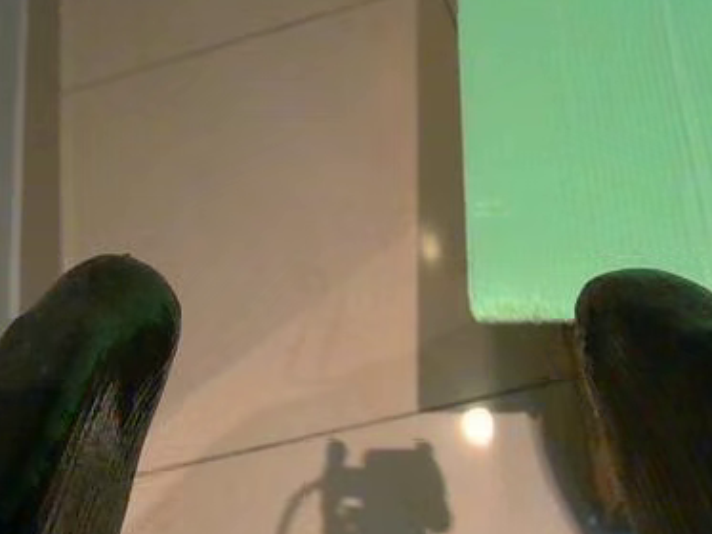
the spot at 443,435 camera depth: 757mm
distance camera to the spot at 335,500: 746mm
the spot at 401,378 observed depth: 781mm
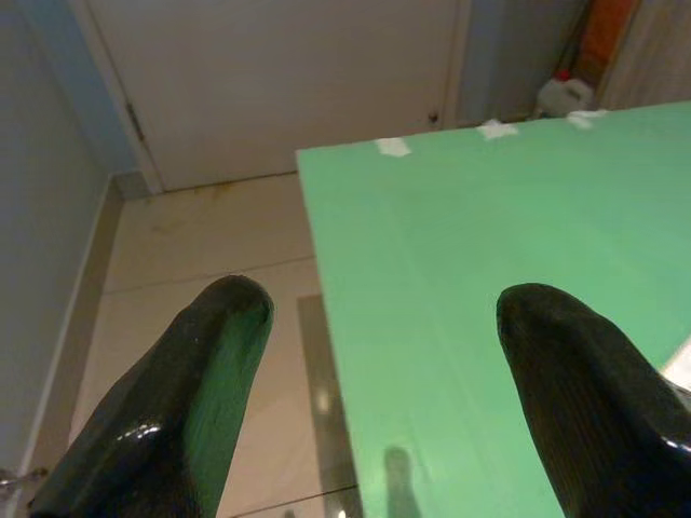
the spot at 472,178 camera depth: 455mm
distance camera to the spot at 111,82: 955mm
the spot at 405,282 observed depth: 359mm
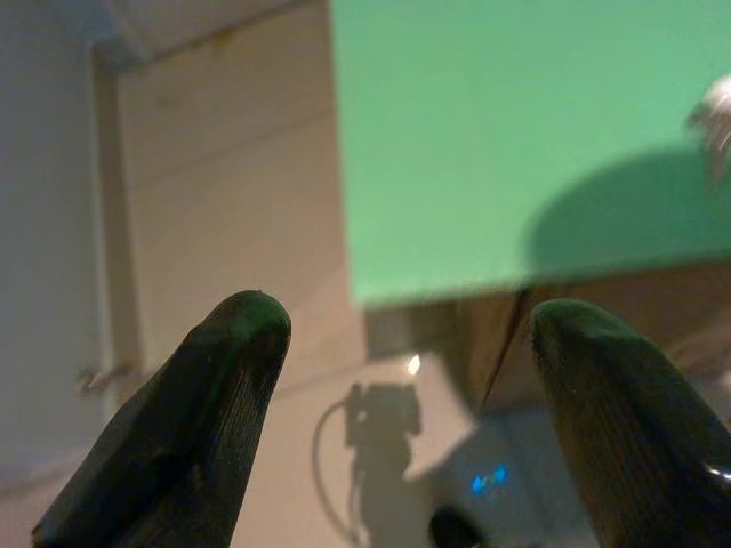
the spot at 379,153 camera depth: 285mm
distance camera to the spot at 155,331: 817mm
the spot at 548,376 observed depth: 94mm
